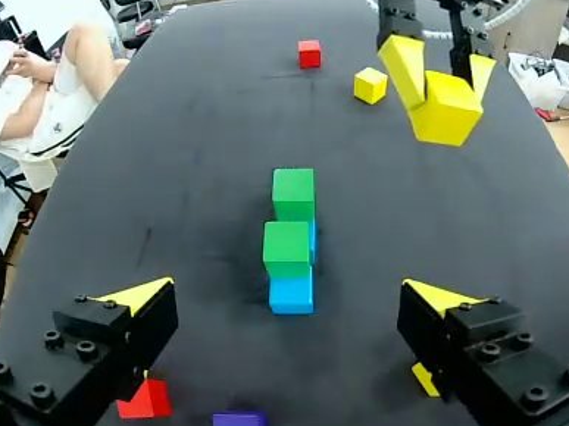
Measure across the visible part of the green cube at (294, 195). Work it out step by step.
Real size ≈ 3.0 cm
Endpoints: (272, 195), (313, 195)
Size in the image = 313 − 272 = 41 px
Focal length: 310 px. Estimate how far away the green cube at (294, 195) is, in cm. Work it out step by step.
Distance from the camera = focal length × real size / size in the image = 310 × 3.0 / 41 = 22.7 cm
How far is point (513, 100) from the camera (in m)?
0.365
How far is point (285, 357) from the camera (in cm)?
20.3
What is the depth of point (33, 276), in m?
0.248
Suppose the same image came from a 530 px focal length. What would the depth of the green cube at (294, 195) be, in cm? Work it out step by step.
Distance from the camera = focal length × real size / size in the image = 530 × 3.0 / 41 = 38.8 cm
